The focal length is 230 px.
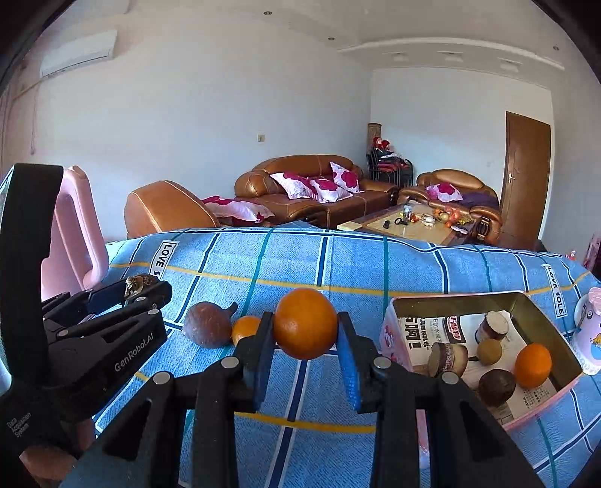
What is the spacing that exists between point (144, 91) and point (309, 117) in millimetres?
2164

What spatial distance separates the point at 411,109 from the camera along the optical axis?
3.165 meters

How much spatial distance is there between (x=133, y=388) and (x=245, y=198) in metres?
2.251

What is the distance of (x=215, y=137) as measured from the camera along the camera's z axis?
2018mm

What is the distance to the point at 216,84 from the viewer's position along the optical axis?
5.783ft

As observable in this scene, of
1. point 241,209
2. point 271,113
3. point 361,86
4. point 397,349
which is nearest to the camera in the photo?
point 397,349

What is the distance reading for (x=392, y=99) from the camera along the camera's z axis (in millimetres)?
3303

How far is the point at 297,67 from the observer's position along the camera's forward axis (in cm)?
232.2

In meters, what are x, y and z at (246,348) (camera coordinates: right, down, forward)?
(-0.023, 0.036, 0.086)

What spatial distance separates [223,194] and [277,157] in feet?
2.752

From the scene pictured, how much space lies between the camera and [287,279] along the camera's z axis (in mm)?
273

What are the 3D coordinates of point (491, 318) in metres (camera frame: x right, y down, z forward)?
(0.198, 0.063, 0.176)

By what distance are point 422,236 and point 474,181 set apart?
8.197 ft

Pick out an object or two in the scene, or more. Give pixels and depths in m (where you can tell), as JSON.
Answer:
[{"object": "small orange", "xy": [245, 328], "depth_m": 0.195}, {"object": "pink box", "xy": [390, 334], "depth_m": 0.177}, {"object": "brown fruit", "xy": [206, 328], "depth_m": 0.183}, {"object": "pink cup", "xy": [589, 330]}]

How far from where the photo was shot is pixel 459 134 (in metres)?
2.780

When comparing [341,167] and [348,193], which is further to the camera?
[341,167]

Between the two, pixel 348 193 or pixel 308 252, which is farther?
pixel 348 193

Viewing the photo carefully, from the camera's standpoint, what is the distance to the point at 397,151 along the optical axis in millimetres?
3653
